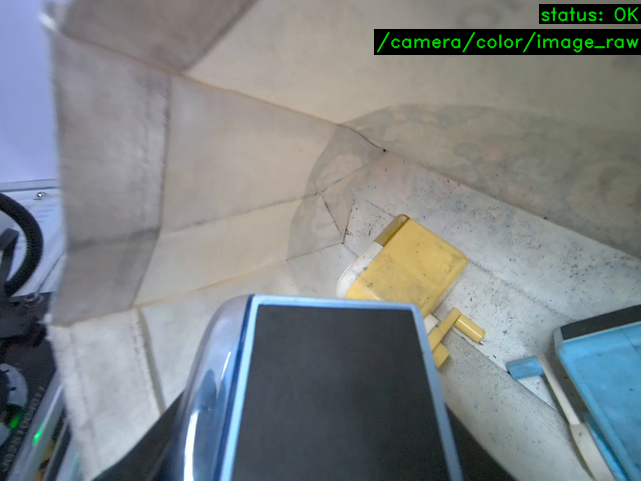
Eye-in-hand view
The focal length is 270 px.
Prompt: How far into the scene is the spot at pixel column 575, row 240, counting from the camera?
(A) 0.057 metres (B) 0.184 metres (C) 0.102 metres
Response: B

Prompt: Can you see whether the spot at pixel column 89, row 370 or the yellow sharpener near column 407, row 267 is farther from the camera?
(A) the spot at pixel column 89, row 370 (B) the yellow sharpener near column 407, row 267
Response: B

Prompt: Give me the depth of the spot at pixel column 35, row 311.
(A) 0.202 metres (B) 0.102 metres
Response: A

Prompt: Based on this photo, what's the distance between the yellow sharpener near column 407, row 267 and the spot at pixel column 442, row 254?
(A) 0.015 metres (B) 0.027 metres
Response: B

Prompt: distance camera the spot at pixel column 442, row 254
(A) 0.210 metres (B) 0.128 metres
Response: A

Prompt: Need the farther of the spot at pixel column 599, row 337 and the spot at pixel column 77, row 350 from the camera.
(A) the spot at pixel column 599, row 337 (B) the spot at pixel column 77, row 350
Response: A

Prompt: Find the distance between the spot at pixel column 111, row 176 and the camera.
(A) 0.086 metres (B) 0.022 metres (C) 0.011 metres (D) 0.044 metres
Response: A

